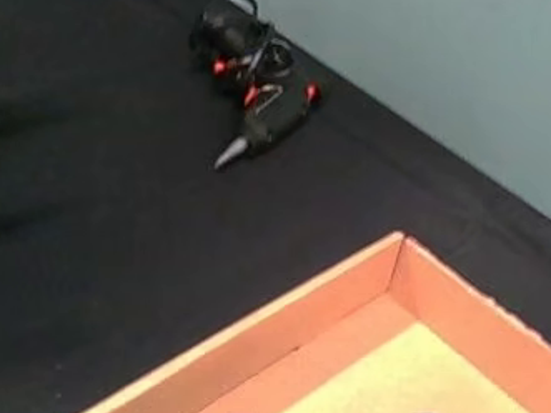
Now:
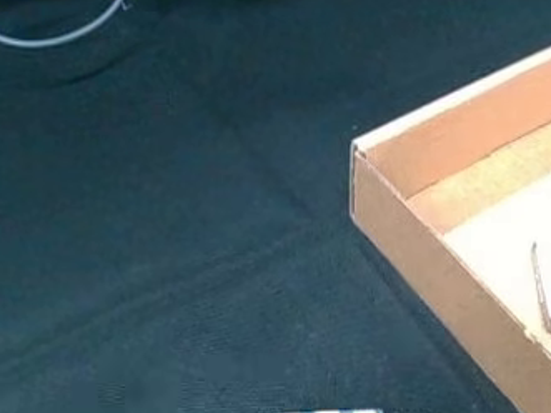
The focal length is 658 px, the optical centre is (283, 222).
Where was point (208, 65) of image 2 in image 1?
out of view
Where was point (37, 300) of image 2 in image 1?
out of view
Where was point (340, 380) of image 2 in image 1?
out of view
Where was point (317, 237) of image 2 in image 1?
out of view
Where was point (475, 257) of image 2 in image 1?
out of view
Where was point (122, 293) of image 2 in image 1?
out of view
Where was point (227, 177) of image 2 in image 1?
out of view
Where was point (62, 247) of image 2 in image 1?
out of view
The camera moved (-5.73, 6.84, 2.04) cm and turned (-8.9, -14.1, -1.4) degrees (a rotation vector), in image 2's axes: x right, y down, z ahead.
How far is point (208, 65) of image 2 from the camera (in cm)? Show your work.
In image 1: out of view, so can't triangulate
Depth by eye ≈ 31.9 cm
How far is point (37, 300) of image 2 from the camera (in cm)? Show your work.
In image 1: out of view, so can't triangulate
Depth by eye ≈ 23.9 cm
